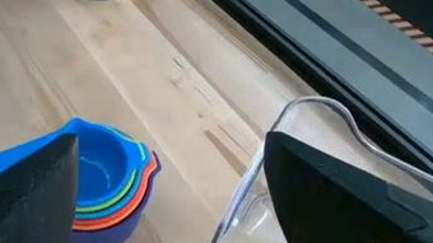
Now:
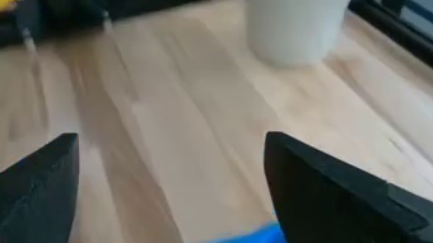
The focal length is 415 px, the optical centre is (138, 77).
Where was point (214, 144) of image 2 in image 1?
[22, 72]
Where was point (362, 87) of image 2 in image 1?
[156, 16]
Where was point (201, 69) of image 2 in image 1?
[13, 3]
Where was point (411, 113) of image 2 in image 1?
[192, 37]
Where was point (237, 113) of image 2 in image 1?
[46, 43]
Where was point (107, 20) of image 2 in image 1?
out of view
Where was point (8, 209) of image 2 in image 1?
on the gripper
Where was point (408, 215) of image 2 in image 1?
on the gripper
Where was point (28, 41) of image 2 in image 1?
out of view
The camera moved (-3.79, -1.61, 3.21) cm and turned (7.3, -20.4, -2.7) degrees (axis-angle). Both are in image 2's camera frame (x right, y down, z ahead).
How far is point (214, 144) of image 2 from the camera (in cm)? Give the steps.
Match in image 1: (22, 72)
Lens distortion: small
With the camera's turn undone = (22, 72) rotated by (-7.3, 20.4, 2.7) degrees = (172, 123)
Disparity in x = 172 - 214 = -42 px
Pixels from centre = 172 - 138 = 34 px
Depth = (focal length * move right - pixels from centre * move ahead) / disparity = (415 * (-3.79) - 34 * 3.21) / (-42) = (-1572.85 - 109.14) / (-42) = -1681.99 / (-42) = 40.0 cm
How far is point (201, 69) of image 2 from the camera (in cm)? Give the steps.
Match in image 1: (13, 3)
Lens distortion: small
With the camera's turn undone = (13, 3) rotated by (-7.3, 20.4, 2.7) degrees = (167, 57)
Disparity in x = 167 - 201 = -34 px
Pixels from centre = 167 - 138 = 29 px
Depth = (focal length * move right - pixels from centre * move ahead) / disparity = (415 * (-3.79) - 29 * 3.21) / (-34) = (-1572.85 - 93.09) / (-34) = -1665.94 / (-34) = 49.0 cm
